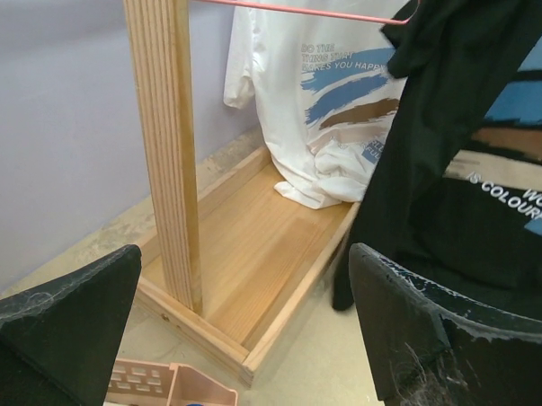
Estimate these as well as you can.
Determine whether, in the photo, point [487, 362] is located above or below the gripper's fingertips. Below.
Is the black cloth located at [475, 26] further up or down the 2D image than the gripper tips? Up.
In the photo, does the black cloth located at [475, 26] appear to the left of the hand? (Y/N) N.
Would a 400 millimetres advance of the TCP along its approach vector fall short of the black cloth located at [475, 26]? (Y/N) N.
